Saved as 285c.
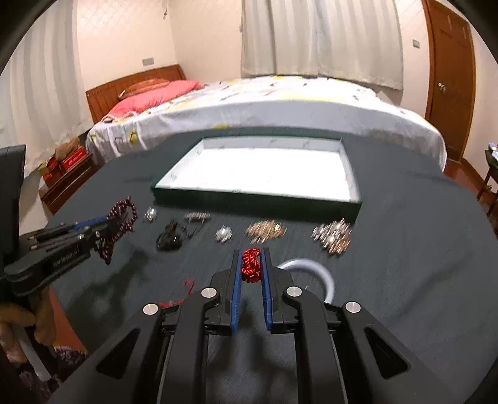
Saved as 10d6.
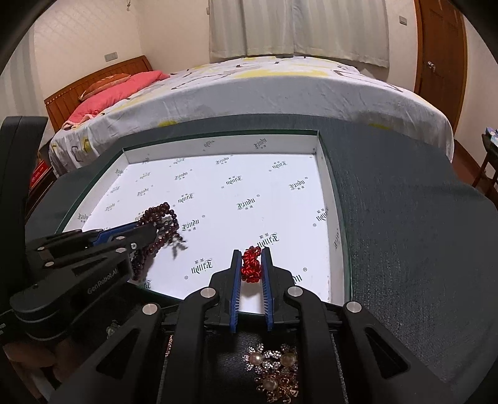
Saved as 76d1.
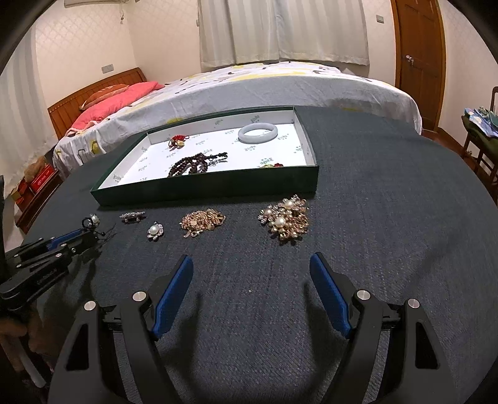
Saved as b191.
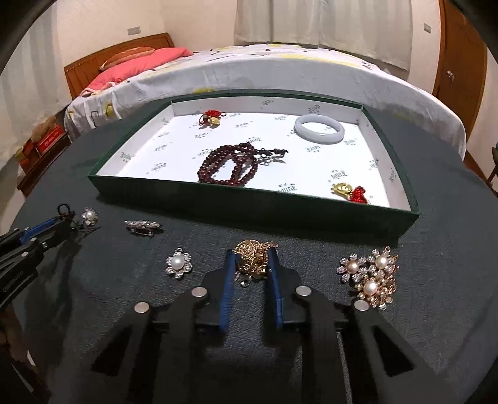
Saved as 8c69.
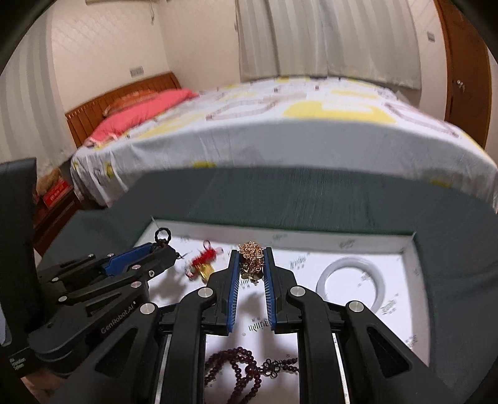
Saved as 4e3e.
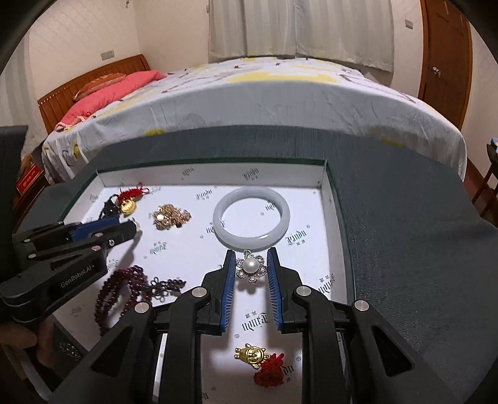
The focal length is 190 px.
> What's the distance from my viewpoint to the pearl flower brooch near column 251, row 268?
The z-distance from the camera to the pearl flower brooch near column 251, row 268 is 12.6 centimeters.
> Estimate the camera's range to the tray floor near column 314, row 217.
Seen from the camera, the tray floor near column 314, row 217 lies at a depth of 16.7 centimeters.
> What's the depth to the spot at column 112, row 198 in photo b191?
Looking through the camera, the spot at column 112, row 198 in photo b191 is about 18.0 centimeters away.
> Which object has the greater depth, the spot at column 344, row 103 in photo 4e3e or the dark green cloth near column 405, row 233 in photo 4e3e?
Ranking the spot at column 344, row 103 in photo 4e3e and the dark green cloth near column 405, row 233 in photo 4e3e by depth, the farther comes out as the spot at column 344, row 103 in photo 4e3e.
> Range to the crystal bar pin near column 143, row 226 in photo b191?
The camera depth at the crystal bar pin near column 143, row 226 in photo b191 is 14.3 centimeters.
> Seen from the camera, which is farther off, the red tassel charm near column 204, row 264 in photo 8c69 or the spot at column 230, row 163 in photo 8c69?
Ranking the red tassel charm near column 204, row 264 in photo 8c69 and the spot at column 230, row 163 in photo 8c69 by depth, the farther comes out as the spot at column 230, row 163 in photo 8c69.
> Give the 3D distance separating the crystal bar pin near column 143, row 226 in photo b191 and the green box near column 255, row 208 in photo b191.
Between the crystal bar pin near column 143, row 226 in photo b191 and the green box near column 255, row 208 in photo b191, the distance is 9.6 centimeters.
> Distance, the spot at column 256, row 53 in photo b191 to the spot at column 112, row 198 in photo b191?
Measured in 3D, the distance from the spot at column 256, row 53 in photo b191 to the spot at column 112, row 198 in photo b191 is 84.0 centimeters.
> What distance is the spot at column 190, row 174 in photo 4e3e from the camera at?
The distance from the camera to the spot at column 190, row 174 in photo 4e3e is 20.6 centimeters.
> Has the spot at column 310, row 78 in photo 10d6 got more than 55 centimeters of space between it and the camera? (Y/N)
N
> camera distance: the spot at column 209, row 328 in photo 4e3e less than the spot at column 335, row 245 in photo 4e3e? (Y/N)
Y
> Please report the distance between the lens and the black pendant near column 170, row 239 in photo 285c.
The picture puts the black pendant near column 170, row 239 in photo 285c at a depth of 23.0 centimeters.
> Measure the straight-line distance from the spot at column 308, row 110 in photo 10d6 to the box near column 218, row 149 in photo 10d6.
Measured in 3D, the distance from the spot at column 308, row 110 in photo 10d6 to the box near column 218, row 149 in photo 10d6 is 25.8 centimeters.
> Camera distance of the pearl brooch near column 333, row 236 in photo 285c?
The pearl brooch near column 333, row 236 in photo 285c appears at a camera distance of 20.4 centimeters.
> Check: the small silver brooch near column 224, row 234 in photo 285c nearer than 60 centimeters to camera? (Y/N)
Y
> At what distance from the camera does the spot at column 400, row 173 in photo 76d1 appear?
The spot at column 400, row 173 in photo 76d1 lies at roughly 19.9 centimeters from the camera.
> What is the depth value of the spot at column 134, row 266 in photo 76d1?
The z-distance from the camera to the spot at column 134, row 266 in photo 76d1 is 15.9 centimeters.
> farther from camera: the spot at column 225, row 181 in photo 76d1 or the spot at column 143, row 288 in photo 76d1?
Between the spot at column 225, row 181 in photo 76d1 and the spot at column 143, row 288 in photo 76d1, the one lying at greater depth is the spot at column 225, row 181 in photo 76d1.
